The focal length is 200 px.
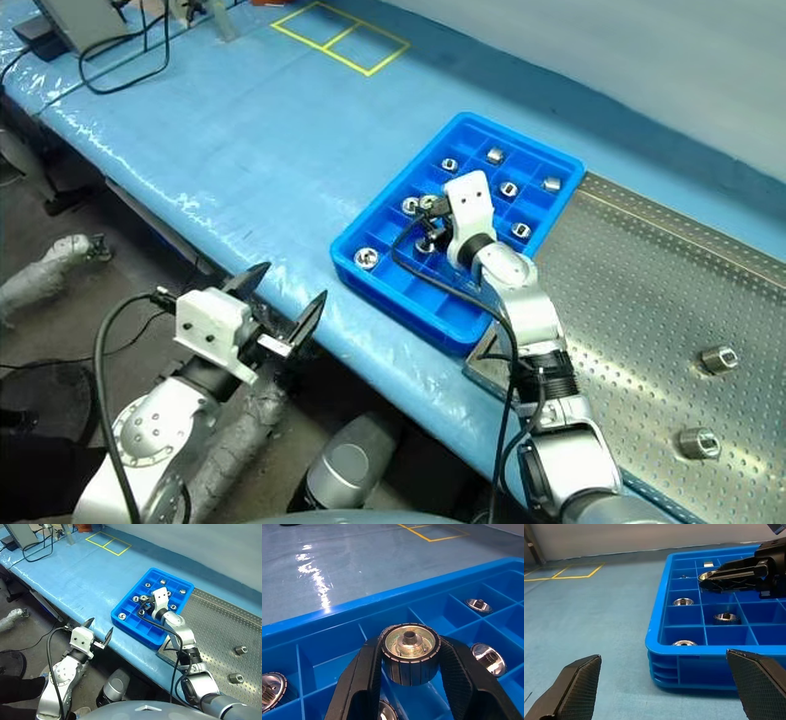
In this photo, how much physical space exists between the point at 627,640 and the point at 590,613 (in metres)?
0.14

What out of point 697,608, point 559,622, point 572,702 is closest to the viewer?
point 572,702

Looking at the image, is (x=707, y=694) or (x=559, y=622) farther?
(x=559, y=622)

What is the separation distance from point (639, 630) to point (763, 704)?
265 millimetres

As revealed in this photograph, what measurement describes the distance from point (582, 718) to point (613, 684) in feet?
0.55

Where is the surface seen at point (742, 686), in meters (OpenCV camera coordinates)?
(0.041, 0.030, 0.091)

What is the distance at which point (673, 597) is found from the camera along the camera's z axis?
1.043ft

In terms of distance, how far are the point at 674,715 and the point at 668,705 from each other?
0.043 ft

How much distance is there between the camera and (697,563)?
0.44 m

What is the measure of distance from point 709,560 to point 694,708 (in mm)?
337

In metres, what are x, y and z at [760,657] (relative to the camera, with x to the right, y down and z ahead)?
(0.045, 0.015, 0.085)

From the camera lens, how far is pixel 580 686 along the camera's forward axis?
7.3 cm

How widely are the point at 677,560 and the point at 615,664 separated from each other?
277 mm

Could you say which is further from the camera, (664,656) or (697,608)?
(697,608)

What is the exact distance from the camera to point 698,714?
0.19 m

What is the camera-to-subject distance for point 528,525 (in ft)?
2.73

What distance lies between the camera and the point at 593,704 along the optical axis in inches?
3.59

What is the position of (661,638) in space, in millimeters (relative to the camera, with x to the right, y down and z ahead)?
(8, 19, 223)

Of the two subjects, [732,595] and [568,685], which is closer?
[568,685]

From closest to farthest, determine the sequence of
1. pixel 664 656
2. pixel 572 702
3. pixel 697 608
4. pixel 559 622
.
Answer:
pixel 572 702 < pixel 664 656 < pixel 697 608 < pixel 559 622

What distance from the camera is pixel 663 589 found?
295 mm

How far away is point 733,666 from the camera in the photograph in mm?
100

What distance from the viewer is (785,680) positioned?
0.227 feet
